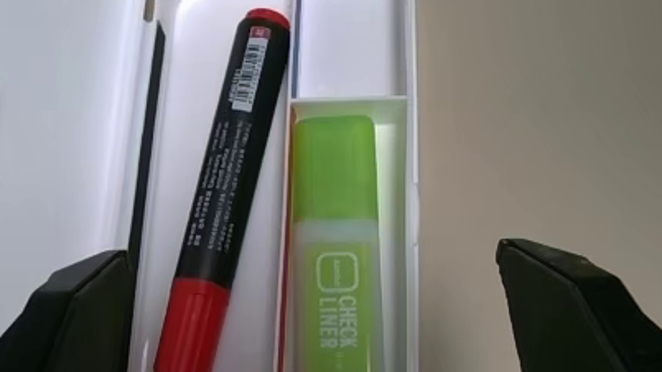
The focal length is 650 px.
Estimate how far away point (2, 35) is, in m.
0.183
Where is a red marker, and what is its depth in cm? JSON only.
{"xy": [193, 323], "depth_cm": 18.7}
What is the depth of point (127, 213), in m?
0.204
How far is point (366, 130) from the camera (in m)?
0.201
